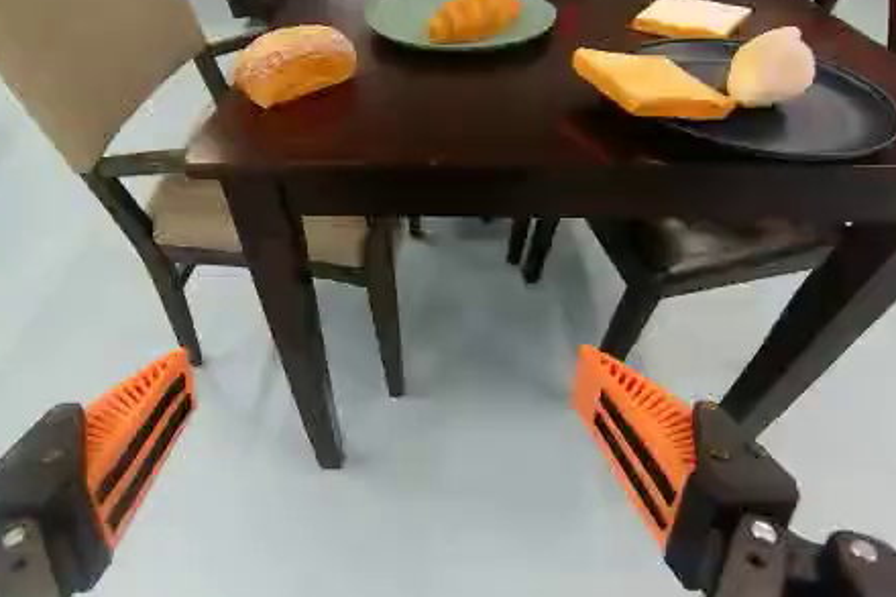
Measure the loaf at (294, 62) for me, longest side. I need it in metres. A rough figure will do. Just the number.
0.13

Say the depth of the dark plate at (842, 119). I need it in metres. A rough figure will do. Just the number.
0.44

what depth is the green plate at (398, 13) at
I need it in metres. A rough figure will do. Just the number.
0.68

